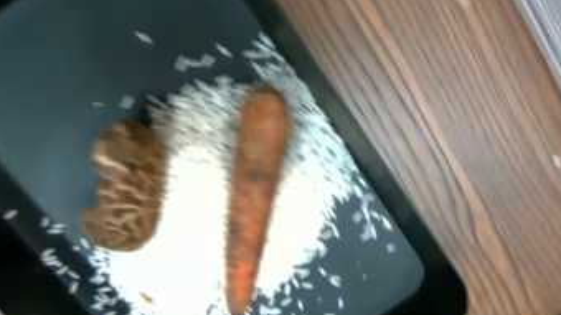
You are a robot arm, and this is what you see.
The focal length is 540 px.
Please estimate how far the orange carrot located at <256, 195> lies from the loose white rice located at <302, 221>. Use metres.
0.040
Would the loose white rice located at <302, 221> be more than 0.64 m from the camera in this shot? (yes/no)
no
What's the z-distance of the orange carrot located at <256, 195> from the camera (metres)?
0.265
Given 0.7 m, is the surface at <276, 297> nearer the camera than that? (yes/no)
yes
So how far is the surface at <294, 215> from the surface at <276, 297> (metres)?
0.049
